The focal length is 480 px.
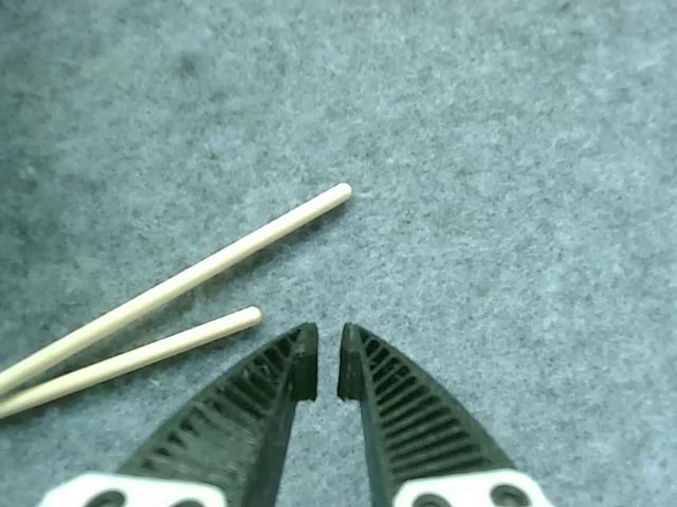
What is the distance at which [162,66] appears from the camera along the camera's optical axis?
0.250m

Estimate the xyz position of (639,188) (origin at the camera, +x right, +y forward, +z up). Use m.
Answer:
(0.161, 0.254, 0.031)

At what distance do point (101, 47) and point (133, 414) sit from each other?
18.9 cm

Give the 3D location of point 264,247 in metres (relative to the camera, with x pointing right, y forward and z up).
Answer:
(-0.035, 0.242, 0.000)

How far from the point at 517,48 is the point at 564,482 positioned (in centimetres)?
22.5

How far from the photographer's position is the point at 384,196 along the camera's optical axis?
249 millimetres

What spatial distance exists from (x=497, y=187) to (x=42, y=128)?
0.236m

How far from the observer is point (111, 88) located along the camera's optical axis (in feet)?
0.816

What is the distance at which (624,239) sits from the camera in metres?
0.251

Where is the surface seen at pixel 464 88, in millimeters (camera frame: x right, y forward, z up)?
(69, 256, 85)

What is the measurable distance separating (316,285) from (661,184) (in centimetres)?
19.0

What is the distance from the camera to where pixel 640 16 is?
0.266 metres

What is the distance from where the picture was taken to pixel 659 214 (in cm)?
25.3

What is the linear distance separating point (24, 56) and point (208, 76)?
0.315 feet

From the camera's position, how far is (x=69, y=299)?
237mm

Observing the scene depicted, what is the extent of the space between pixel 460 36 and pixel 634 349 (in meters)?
0.186

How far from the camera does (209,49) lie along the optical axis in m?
0.252

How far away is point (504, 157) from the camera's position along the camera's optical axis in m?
0.253
